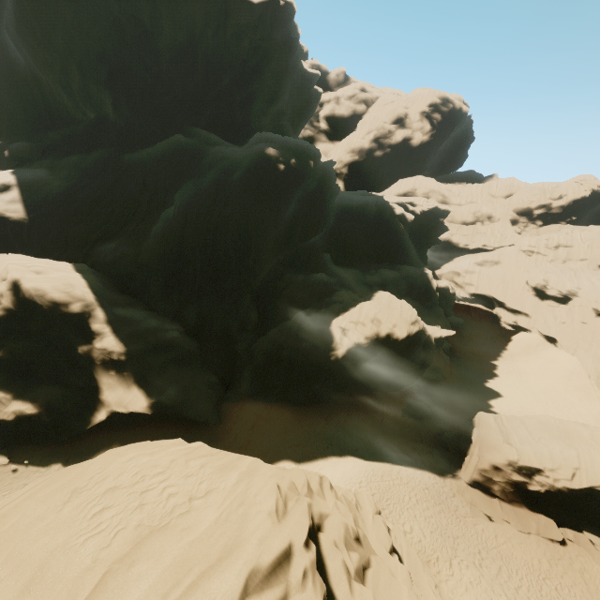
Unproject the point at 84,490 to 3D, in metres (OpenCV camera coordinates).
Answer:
(-5.88, 5.22, 8.20)

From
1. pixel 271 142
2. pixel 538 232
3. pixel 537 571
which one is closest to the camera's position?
pixel 537 571

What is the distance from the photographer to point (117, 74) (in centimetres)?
3541

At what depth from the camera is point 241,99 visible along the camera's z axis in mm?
41531

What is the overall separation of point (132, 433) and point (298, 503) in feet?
65.2

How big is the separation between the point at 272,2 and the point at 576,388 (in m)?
64.1

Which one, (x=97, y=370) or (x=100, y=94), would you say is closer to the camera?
(x=97, y=370)

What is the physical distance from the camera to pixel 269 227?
105ft

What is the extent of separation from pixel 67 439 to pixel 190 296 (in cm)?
1616

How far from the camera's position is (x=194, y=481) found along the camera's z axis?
8.92 meters

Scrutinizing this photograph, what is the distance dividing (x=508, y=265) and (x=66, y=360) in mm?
67859

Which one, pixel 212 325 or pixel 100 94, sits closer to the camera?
pixel 212 325

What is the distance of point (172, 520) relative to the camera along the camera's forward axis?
7551 mm

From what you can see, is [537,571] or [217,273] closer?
[537,571]

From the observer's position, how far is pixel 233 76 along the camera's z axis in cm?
4025

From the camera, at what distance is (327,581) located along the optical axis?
8.12 meters

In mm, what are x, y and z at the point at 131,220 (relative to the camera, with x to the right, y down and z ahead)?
(-19983, -9407, 35625)

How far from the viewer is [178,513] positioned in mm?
7773

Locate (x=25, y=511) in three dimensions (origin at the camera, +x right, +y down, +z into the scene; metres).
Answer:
(-6.93, 5.34, 7.58)

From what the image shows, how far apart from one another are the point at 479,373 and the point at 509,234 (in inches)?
1472

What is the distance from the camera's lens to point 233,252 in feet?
103

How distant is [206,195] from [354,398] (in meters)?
25.7

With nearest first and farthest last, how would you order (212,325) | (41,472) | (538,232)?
(41,472)
(212,325)
(538,232)
